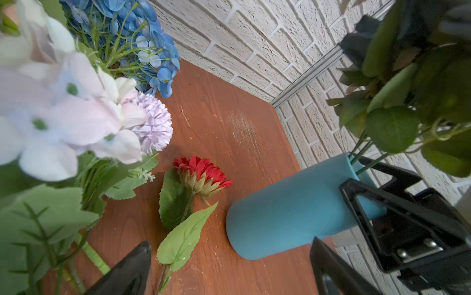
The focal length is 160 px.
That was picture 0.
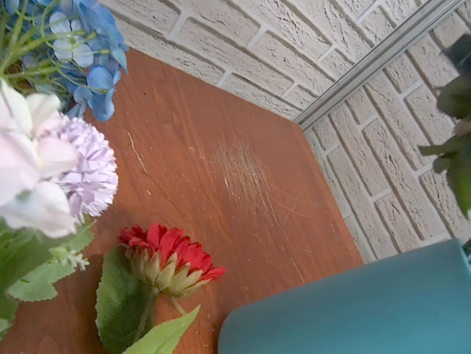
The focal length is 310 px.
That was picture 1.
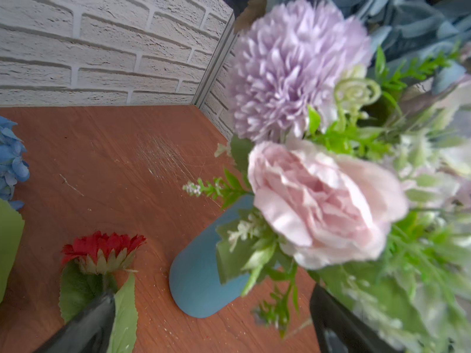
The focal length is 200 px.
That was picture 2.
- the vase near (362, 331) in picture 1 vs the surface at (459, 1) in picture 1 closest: The vase near (362, 331) in picture 1.
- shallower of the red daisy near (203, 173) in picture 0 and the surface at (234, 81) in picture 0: The red daisy near (203, 173) in picture 0.
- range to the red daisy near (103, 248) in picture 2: 209 millimeters.
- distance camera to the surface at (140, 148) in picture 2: 432 millimeters.
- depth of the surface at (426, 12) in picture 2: 110 millimeters.
